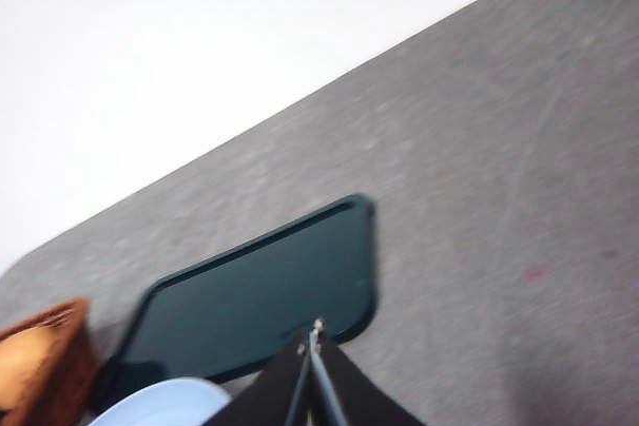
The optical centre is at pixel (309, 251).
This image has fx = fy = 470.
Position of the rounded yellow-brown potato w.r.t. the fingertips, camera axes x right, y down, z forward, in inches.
(-9.9, 2.5, 11.0)

